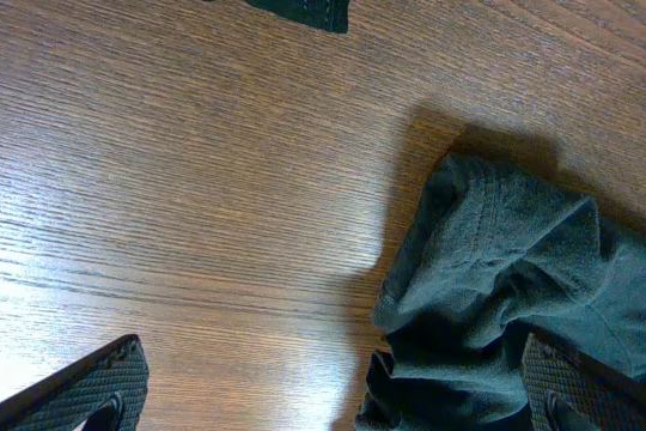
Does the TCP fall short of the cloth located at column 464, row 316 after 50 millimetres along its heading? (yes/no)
Yes.
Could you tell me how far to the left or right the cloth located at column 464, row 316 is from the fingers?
Laterally, the cloth located at column 464, row 316 lies away from the gripper tips by 64 millimetres to the right.
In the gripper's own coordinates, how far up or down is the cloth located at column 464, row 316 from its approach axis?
The TCP, moving up or down in the gripper's frame to center on the cloth located at column 464, row 316, needs to go 58 millimetres down.
